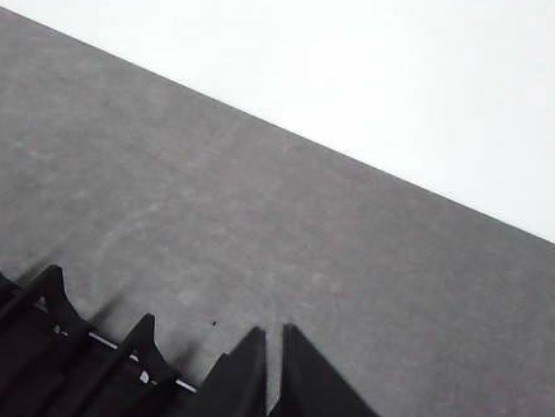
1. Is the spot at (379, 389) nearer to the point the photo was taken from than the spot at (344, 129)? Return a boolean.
True
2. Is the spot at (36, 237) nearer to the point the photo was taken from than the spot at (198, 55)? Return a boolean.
True
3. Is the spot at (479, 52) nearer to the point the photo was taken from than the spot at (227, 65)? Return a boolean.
True
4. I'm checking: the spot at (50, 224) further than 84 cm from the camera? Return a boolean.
False
